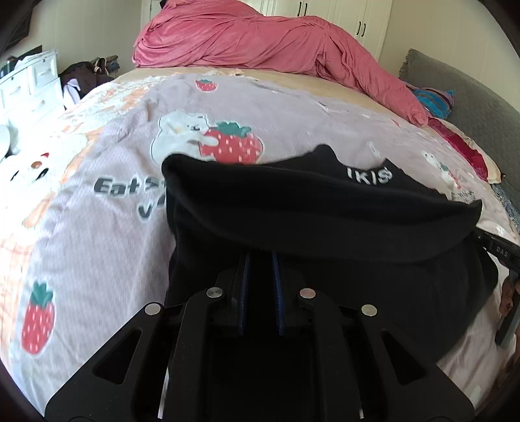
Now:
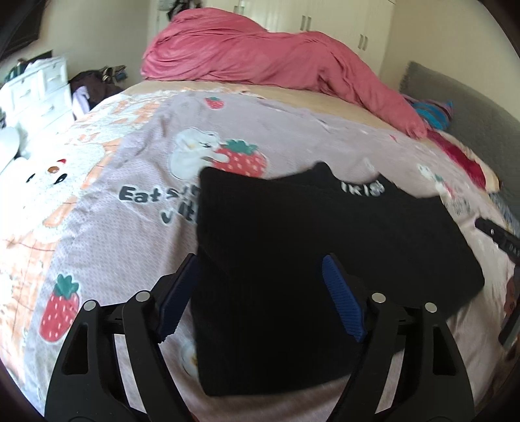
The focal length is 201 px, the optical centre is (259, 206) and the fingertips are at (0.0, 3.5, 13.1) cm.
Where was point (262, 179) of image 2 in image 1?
[251, 165]
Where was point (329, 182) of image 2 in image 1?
[331, 167]
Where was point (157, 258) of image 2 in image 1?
[131, 261]
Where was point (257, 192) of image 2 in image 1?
[242, 180]
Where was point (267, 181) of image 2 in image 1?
[257, 166]
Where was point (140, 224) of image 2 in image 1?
[115, 221]
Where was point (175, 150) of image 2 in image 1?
[159, 134]
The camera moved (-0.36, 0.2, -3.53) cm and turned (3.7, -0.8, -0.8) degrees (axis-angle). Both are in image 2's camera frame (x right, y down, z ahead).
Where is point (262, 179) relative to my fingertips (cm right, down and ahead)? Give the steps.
In image 1: (251, 165)
Lens distortion: small
Corrected for the turn = (251, 165) rotated by (-3.7, 0.8, 0.8) degrees = (254, 178)
Shift in x = 254 − 262 = -8 px, too small to triangulate
Depth ≈ 22.5 cm
Right of the camera = (x − centre x) × depth / focal length = (262 − 259) × 22.5 / 201 = 0.3 cm
Down from the camera = (y − centre y) × depth / focal length = (179 − 206) × 22.5 / 201 = -3.0 cm
From the fingertips = (right, down, depth) − fingertips = (0.3, -3.0, 22.5) − (0.0, 3.5, 13.1) = (0.3, -6.5, 9.4) cm
If I closed now, would that point be between the fingertips? no
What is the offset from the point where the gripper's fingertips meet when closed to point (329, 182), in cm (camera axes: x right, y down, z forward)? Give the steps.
In image 1: (331, 167)
Lens distortion: small
Corrected for the turn = (331, 167) rotated by (-3.7, 0.8, 0.8) degrees = (334, 181)
Shift in x = 334 − 329 = 5 px, too small to triangulate
Depth ≈ 27.1 cm
Right of the camera ≈ 9.8 cm
Down from the camera ≈ -3.5 cm
From the fingertips = (right, down, depth) − fingertips = (9.8, -3.5, 27.1) − (0.0, 3.5, 13.1) = (9.8, -7.0, 14.0) cm
If I closed now, would that point be between the fingertips? no
